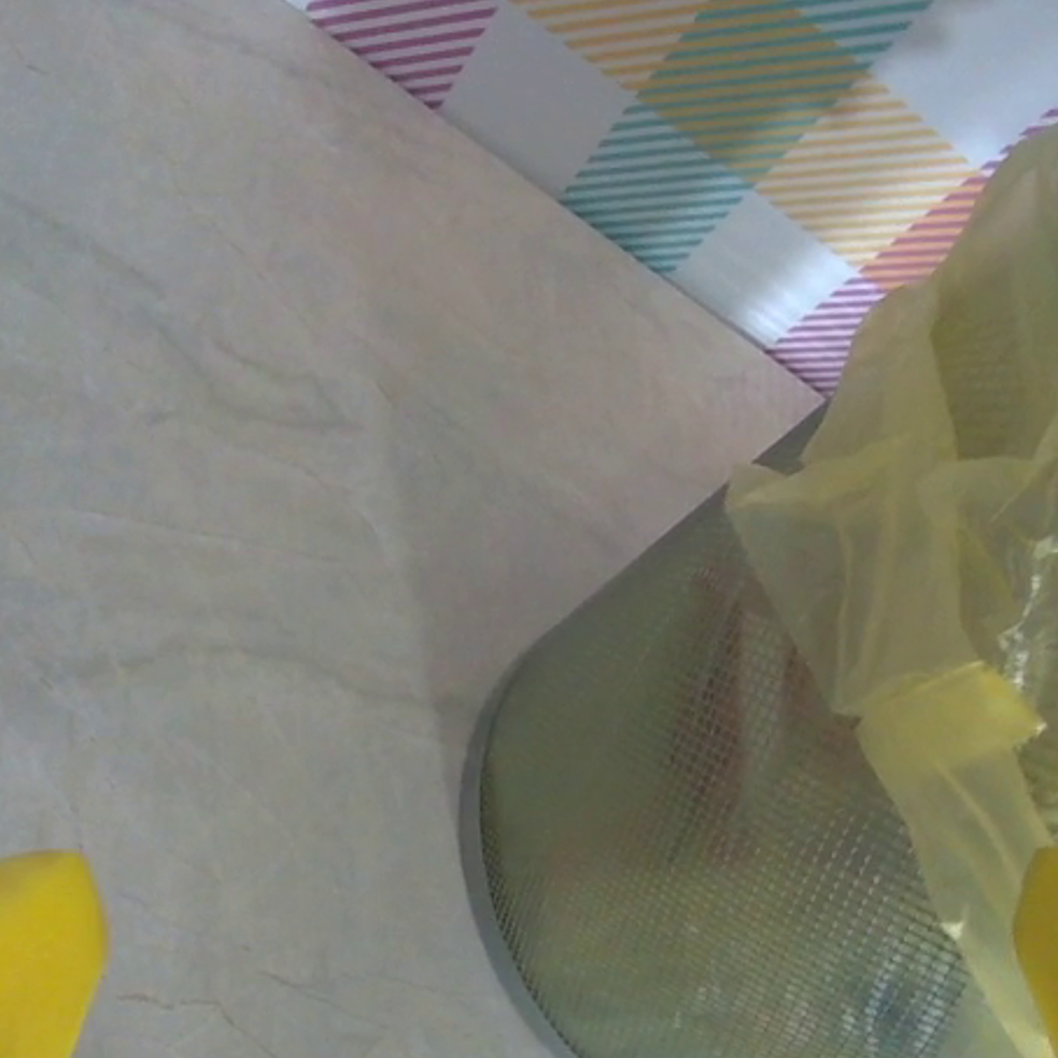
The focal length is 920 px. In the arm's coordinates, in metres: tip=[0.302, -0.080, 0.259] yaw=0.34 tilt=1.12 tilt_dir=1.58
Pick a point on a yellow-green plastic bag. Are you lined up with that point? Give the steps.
Yellow-green plastic bag: at (984, 504)
Where the gripper would land, going straight down: (89, 1047)
Error right in the picture: about 0.067 m
Error up in the picture: about 0.062 m
Picture right, in the arm's axes = (cos(yaw), sin(yaw)) = (cos(0.34), sin(0.34)) = (0.943, 0.333)
Picture up, in the arm's axes = (-sin(yaw), cos(yaw)) = (-0.333, 0.943)
Move = error right * picture right + error up * picture up = 0.067 * (0.943, 0.333) + 0.062 * (-0.333, 0.943) = (0.043, 0.081) m
New position = tip + move = (0.302, -0.080) + (0.043, 0.081) = (0.345, 0.001) m
Distance to move = sqrt(0.043^2 + 0.081^2) = 0.092 m
Lined up (within 0.02 m)? 0.092 >= 0.02, so no
